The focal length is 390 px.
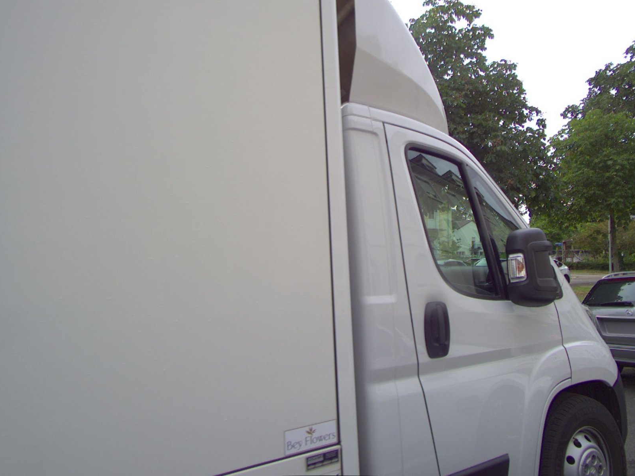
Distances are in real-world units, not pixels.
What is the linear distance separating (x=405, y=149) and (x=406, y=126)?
180 mm

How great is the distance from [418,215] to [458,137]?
547 mm

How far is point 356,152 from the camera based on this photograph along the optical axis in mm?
1407

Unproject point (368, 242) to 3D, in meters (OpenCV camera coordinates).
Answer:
(0.18, 0.01, 1.36)

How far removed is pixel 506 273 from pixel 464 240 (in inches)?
10.8

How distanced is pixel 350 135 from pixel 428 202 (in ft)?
1.51

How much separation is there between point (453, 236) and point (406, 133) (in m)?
0.49

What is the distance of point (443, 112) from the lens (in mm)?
1963

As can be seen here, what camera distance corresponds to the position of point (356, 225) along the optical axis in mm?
1403

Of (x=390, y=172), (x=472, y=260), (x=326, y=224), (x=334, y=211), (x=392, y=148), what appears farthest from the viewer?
(x=472, y=260)

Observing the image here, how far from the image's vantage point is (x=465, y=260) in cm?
205

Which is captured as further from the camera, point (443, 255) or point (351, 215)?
point (443, 255)

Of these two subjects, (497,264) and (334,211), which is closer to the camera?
(334,211)

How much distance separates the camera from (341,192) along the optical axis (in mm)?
1476

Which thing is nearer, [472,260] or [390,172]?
[390,172]

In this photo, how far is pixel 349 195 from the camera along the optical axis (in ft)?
4.76

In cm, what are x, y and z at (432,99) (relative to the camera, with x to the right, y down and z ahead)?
(60, -69, 200)

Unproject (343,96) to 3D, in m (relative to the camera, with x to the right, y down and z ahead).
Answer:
(0.11, -0.57, 1.64)

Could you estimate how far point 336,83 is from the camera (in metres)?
1.54

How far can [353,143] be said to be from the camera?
4.67ft

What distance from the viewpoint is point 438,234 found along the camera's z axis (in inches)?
63.8

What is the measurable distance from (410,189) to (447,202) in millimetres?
174

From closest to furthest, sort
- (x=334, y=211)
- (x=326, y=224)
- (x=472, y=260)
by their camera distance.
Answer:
(x=326, y=224), (x=334, y=211), (x=472, y=260)
